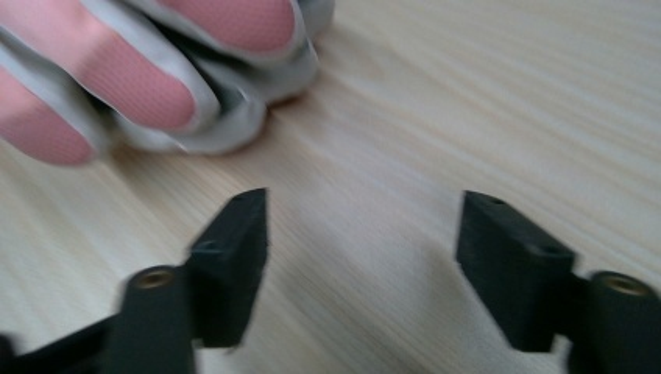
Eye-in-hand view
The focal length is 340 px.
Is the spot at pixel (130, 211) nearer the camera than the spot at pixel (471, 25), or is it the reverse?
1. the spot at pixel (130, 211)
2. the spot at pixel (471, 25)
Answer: 1
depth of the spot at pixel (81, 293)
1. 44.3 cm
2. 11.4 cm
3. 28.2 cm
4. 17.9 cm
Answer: 2
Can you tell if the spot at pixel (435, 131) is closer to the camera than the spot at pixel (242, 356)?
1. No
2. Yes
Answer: 1
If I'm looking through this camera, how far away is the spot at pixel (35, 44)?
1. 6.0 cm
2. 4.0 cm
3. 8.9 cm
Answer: 3
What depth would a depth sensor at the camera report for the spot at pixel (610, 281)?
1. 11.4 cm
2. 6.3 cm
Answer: 2
